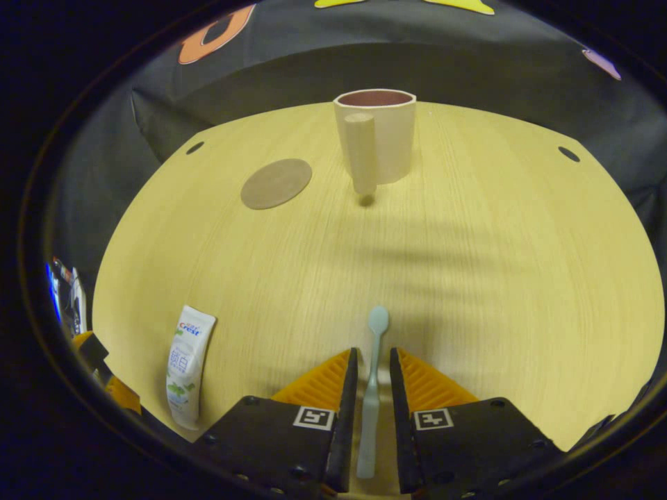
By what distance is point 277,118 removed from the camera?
0.413 meters

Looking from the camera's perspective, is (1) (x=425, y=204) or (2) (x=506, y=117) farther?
(2) (x=506, y=117)

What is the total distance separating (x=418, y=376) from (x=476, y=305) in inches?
3.27

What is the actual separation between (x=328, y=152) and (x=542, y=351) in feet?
1.117

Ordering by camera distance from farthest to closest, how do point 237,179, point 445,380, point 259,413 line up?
point 237,179
point 445,380
point 259,413

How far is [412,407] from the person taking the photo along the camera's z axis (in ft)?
0.228

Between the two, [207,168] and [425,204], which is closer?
[425,204]

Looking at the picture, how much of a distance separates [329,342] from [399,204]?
15.2 centimetres

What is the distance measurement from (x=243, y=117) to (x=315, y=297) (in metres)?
0.616

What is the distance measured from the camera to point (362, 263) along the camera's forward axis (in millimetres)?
180

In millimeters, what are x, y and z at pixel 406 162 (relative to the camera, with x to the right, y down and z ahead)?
(74, -109, 222)

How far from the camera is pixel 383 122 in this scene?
0.171m

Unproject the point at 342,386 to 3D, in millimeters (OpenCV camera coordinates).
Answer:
(1, 74, 93)

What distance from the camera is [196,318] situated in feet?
0.582

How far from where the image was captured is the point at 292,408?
0.067m

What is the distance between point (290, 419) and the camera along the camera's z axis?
60 millimetres

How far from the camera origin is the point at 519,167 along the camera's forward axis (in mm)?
217
